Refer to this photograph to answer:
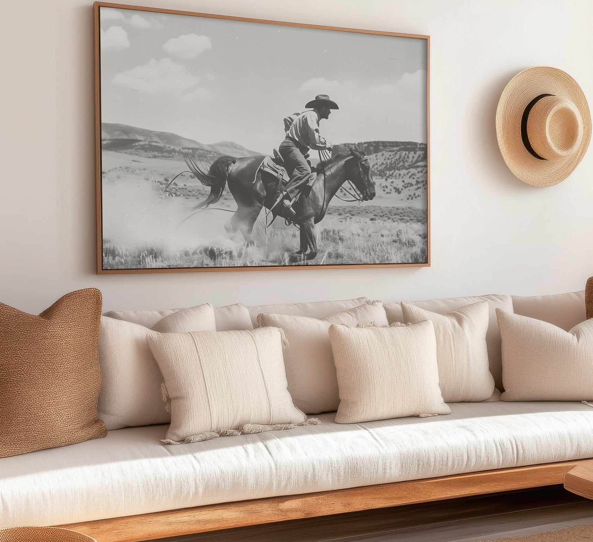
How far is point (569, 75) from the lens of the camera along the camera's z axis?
3394 mm

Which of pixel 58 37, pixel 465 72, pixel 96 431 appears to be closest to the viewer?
pixel 96 431

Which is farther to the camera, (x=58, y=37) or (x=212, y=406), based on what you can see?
(x=58, y=37)

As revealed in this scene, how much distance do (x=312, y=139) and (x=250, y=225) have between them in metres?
0.51

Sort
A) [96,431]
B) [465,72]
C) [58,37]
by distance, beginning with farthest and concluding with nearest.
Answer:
[465,72], [58,37], [96,431]

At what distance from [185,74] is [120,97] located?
304 millimetres

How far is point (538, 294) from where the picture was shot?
345cm

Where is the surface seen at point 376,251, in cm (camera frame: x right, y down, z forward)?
(39, -10, 313)

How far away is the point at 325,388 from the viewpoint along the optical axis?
8.43 feet

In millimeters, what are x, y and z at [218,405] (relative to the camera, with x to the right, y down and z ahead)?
(-273, 474, 2263)

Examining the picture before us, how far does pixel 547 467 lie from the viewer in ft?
7.67

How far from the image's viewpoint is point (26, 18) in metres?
2.61

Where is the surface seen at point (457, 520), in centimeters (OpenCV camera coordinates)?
(62, 95, 247)

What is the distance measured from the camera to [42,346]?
6.97ft

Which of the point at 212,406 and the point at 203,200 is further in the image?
the point at 203,200

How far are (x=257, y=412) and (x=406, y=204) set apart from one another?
54.7 inches

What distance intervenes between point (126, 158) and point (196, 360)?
3.26ft

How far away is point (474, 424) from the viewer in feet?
7.79

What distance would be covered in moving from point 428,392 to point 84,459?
127 centimetres

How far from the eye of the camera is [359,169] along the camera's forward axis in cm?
311

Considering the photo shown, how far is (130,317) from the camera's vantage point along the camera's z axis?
8.37 feet

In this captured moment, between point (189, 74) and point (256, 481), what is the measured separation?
1763 mm

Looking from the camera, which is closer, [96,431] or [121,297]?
[96,431]
